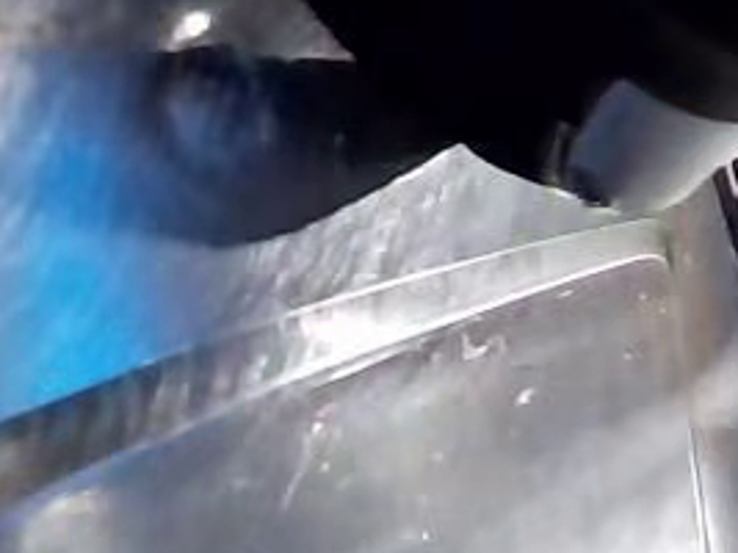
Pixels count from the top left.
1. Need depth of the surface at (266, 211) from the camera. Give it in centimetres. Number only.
8.9
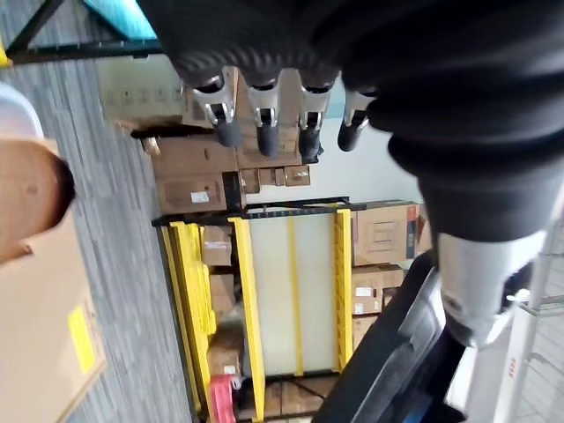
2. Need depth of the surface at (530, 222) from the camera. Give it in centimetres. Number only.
6.0
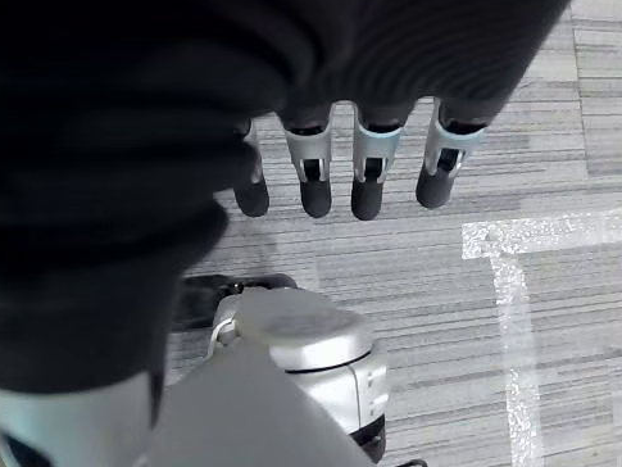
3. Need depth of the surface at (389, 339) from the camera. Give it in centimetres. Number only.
55.6
